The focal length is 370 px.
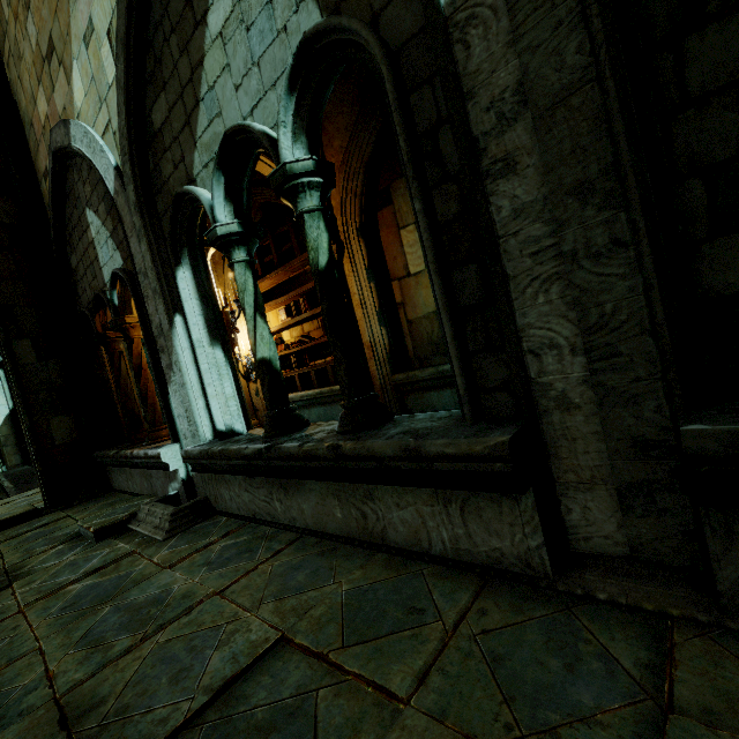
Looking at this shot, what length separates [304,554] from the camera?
2.65 metres

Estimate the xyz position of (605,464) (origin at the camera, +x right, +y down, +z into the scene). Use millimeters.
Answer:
(1003, 405, 1569)

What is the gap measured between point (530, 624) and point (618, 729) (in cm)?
46

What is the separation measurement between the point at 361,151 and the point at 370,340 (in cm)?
304

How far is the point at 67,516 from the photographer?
219 inches

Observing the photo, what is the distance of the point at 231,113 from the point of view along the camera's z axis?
9.52 feet

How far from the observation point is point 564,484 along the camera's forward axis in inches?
66.4

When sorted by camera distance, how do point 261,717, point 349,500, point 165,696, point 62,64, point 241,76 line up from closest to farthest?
point 261,717, point 165,696, point 349,500, point 241,76, point 62,64

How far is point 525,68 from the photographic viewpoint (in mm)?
1484

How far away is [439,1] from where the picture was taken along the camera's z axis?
162 centimetres

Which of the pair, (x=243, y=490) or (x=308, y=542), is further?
(x=243, y=490)

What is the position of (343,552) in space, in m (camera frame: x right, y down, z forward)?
(-0.18, 1.26, 2.55)

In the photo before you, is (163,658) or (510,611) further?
(163,658)

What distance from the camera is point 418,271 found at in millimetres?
6254

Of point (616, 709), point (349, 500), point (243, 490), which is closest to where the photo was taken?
point (616, 709)

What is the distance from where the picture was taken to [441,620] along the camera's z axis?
1691 millimetres

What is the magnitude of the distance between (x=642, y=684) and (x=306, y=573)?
5.86 feet

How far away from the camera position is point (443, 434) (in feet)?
6.21

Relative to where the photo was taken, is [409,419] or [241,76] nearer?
[409,419]

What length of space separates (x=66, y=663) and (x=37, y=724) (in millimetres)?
458

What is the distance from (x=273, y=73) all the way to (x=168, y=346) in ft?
9.65

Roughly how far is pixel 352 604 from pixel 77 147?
6.26 metres

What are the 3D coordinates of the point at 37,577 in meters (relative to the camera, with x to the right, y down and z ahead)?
(-3.03, 1.90, 3.37)
